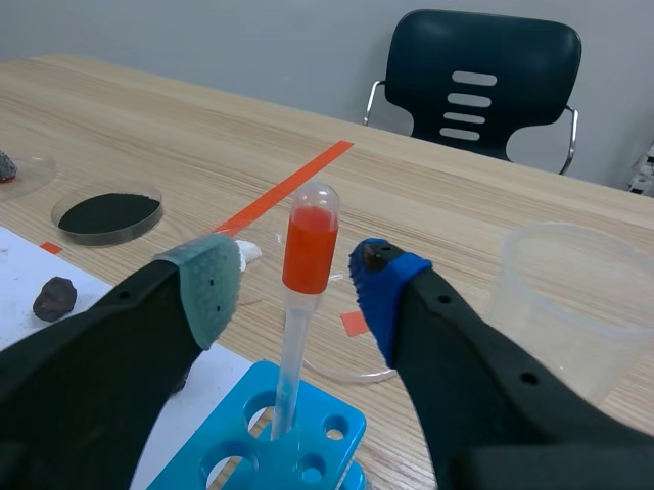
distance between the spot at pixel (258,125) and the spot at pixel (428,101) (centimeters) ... 67.0
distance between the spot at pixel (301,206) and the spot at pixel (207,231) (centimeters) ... 27.0
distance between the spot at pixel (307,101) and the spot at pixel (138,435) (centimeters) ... 120.8
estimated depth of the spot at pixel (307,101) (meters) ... 1.196
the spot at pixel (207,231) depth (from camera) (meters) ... 0.347
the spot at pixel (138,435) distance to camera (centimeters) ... 8.1
